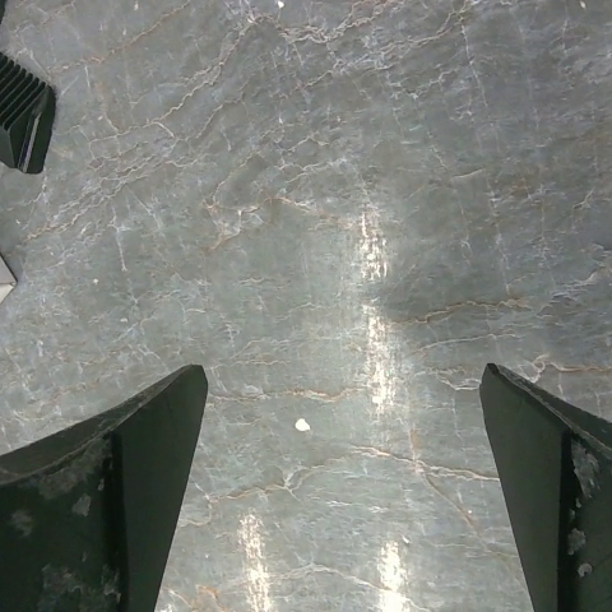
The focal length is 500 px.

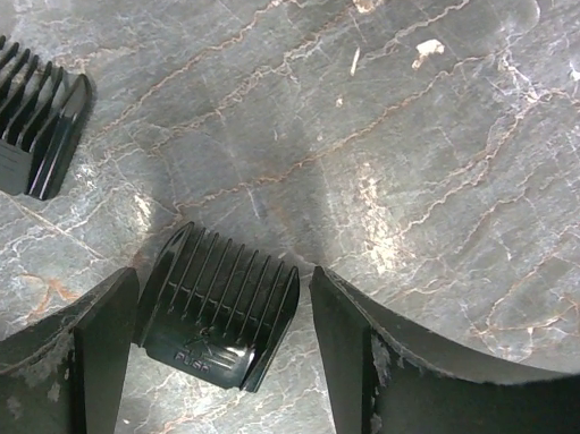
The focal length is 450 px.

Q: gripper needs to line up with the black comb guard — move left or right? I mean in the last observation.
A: Left.
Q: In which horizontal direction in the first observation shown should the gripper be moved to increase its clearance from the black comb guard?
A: Right.
